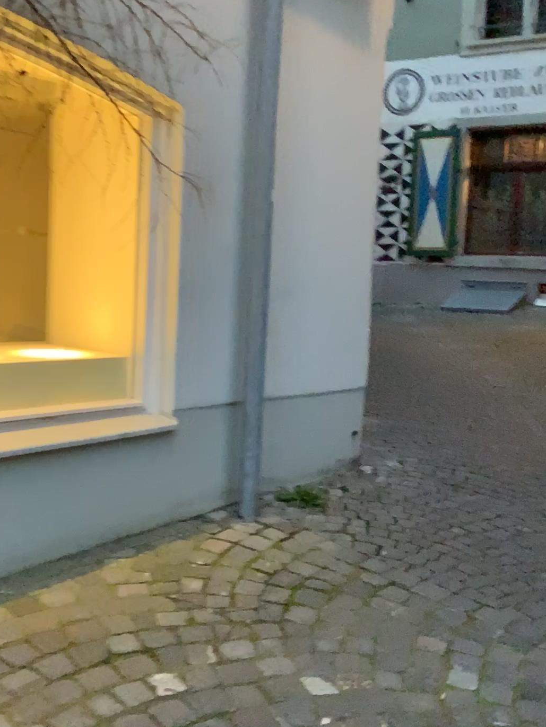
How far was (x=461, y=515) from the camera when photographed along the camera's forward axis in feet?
11.8

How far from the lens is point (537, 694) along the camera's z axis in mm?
2248

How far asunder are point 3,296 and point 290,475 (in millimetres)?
1953

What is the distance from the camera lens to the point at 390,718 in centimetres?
207

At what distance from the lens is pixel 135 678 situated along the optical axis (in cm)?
214

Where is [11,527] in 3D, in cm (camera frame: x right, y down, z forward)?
(-82, 52, 265)

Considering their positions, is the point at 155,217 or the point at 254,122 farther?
the point at 254,122

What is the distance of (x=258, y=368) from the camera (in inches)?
135

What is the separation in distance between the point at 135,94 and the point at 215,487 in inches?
62.1

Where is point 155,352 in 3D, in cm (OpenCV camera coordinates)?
(-43, -4, 310)

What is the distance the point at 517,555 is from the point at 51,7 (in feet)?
8.07

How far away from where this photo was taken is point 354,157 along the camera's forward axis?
3.71 m

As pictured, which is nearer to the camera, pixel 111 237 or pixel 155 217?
pixel 155 217

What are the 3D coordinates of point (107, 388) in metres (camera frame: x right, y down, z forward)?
(-0.60, 0.09, 3.06)

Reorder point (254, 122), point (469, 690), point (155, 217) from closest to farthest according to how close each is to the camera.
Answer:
point (469, 690), point (155, 217), point (254, 122)

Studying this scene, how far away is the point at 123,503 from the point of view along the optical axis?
9.82 feet

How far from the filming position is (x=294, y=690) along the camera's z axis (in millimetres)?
2161

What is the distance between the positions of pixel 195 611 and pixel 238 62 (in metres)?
1.93

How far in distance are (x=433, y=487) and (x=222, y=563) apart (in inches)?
56.4

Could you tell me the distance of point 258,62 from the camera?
3.08 meters

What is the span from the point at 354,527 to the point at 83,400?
117 centimetres

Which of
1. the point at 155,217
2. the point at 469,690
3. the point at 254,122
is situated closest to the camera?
the point at 469,690
